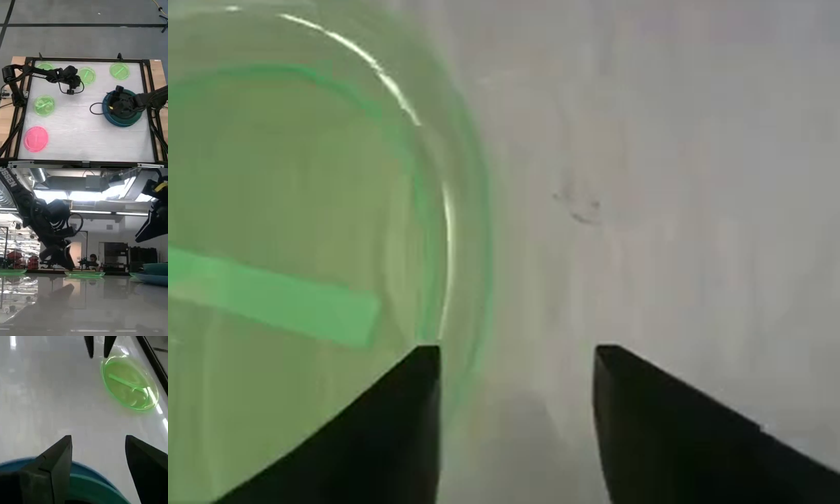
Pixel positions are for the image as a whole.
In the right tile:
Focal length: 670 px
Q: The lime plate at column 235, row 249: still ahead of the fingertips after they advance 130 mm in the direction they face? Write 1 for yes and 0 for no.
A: 0
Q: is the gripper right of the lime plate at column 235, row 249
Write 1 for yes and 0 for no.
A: 1
